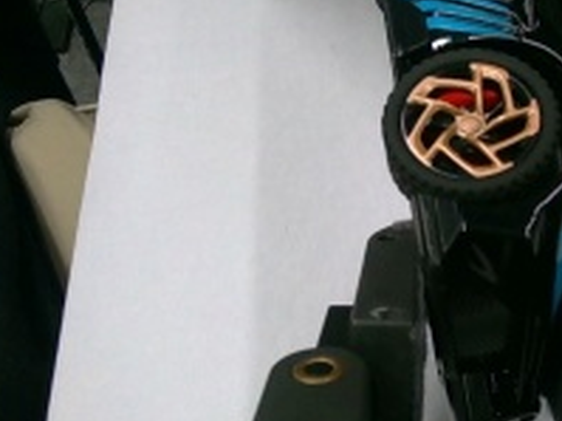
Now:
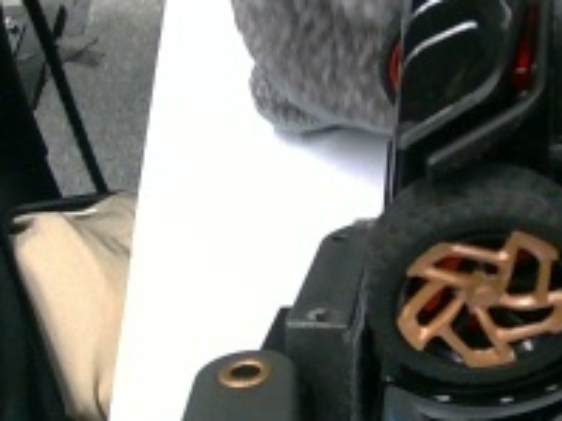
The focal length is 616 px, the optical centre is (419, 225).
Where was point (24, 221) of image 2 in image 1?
[21, 113]
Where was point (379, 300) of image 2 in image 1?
moved
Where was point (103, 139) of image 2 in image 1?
hidden
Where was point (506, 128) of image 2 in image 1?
moved
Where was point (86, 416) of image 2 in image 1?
hidden
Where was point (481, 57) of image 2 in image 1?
moved
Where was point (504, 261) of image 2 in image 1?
moved
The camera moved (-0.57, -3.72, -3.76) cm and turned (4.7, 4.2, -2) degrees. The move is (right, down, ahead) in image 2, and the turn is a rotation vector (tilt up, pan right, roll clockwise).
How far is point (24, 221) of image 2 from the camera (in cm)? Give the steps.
Match in image 1: (21, 113)
Lens distortion: small
With the camera's turn undone = (21, 113) rotated by (-4.7, -4.2, 2) degrees = (-37, 145)
Parallax in y = 145 - 221 = -76 px
Pixels from centre = 145 - 225 = -80 px
Depth = (focal length * move down - pixels from centre * move ahead) / parallax = (616 * (-3.72) - (-80) * (-3.76)) / (-76) = (-2291.52 - 300.8) / (-76) = -2592.32 / (-76) = 34.1 cm
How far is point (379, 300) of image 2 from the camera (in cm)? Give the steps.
Match in image 1: it moved, so can't triangulate
Depth by eye ≈ 7.5 cm
